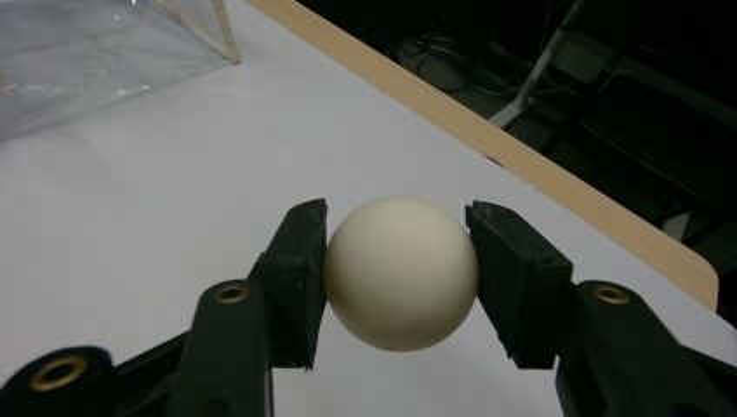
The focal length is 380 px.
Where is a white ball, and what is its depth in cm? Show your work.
Location: (400, 256)
Edges: (325, 273), (477, 273)
Span in pixels = 477 - 325 = 152 px
True span ~ 3.5 cm
Depth = focal length * true span / span in pixels = 380 * 3.5 / 152 = 8.8 cm
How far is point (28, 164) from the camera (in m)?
0.276
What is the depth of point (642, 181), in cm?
88.2
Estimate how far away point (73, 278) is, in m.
0.232
